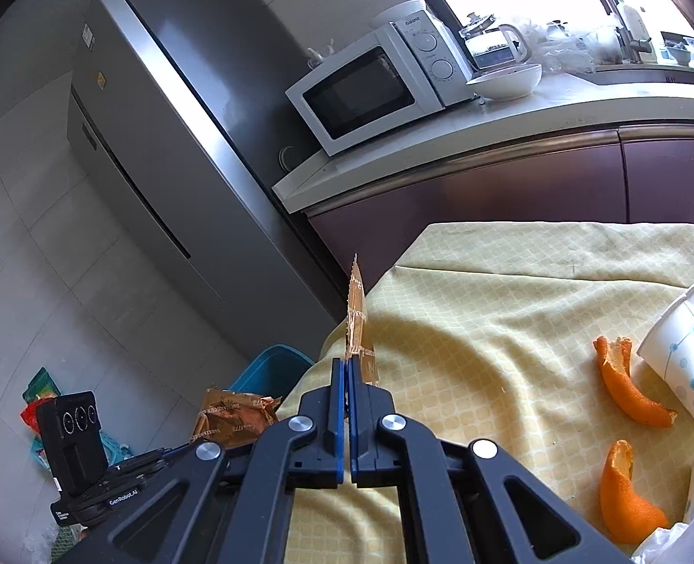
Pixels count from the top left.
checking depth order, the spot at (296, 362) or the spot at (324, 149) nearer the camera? The spot at (296, 362).
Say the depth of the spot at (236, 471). 6.3 cm.
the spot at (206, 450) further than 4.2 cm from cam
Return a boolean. True
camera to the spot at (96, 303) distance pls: 99.5 cm.
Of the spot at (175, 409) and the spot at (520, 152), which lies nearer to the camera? The spot at (520, 152).
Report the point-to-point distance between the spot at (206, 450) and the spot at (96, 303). 146.9 cm.
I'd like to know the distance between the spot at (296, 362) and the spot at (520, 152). 50.9 cm.
